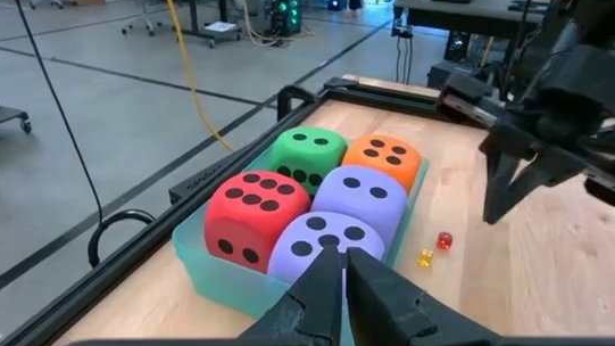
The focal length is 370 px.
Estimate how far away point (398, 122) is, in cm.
67.6
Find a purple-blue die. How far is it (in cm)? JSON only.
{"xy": [317, 230], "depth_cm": 30.2}
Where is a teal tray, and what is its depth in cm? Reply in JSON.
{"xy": [241, 288], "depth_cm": 29.6}
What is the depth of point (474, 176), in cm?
53.3
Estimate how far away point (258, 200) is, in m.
0.32
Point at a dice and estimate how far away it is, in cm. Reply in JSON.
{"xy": [359, 192], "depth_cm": 33.6}
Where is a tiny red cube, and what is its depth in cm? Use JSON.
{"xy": [443, 237], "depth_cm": 41.2}
